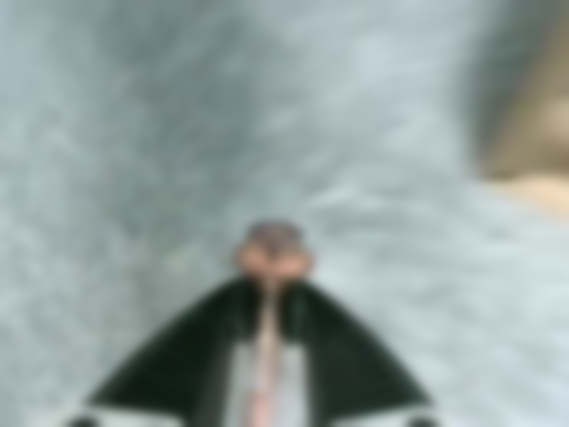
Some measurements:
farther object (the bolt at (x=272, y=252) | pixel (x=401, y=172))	pixel (x=401, y=172)
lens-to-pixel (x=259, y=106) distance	18.4 cm
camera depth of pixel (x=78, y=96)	19.0 cm
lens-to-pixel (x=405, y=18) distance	17.4 cm
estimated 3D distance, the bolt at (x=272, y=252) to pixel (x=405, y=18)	11.8 cm
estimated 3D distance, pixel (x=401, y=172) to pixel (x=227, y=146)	7.7 cm
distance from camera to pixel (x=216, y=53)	18.2 cm
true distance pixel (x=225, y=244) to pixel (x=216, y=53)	8.3 cm
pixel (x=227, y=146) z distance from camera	18.7 cm
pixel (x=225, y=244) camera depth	19.3 cm
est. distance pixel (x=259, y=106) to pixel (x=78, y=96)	8.0 cm
